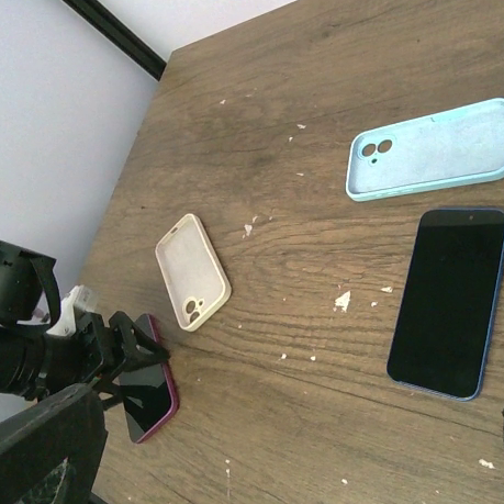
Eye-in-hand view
Which direction, left or right, is a sideways-moving arm going if it passes over the purple phone seen at (150, 401) before the blue phone seen at (450, 291)? right
If the purple phone seen at (150, 401) were packed so it is in the same image column as the blue phone seen at (450, 291), would that mean pushing it right? yes
